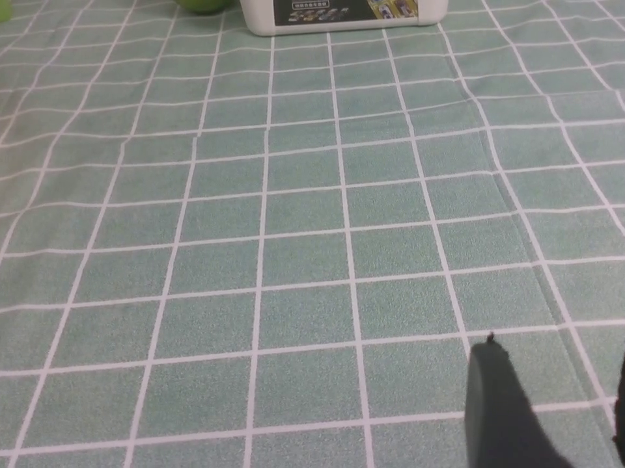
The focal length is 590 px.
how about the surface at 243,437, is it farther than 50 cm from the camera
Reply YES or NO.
NO
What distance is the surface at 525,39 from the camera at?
46 cm
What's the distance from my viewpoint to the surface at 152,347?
28 cm
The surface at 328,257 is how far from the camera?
31 cm
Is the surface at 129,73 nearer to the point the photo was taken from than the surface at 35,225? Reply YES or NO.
NO
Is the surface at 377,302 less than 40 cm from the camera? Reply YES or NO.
YES
